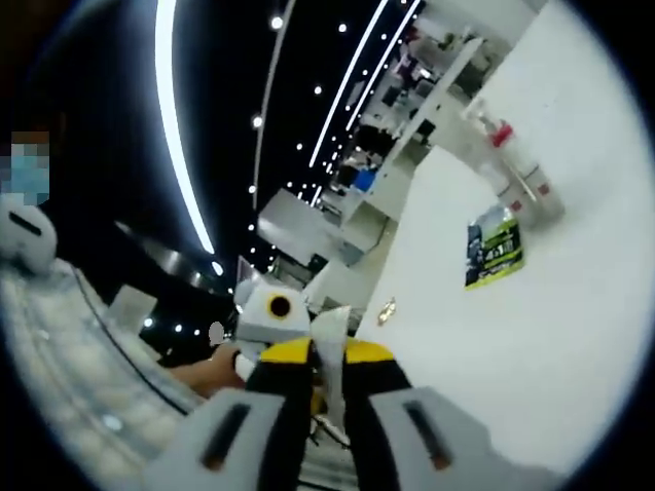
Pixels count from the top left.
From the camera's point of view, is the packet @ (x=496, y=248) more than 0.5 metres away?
no
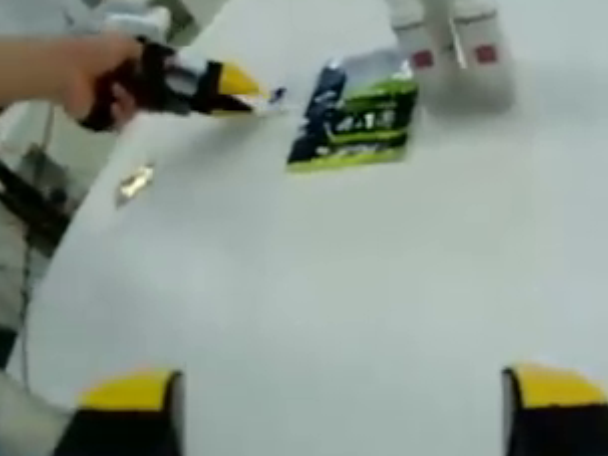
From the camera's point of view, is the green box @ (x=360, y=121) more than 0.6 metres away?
no
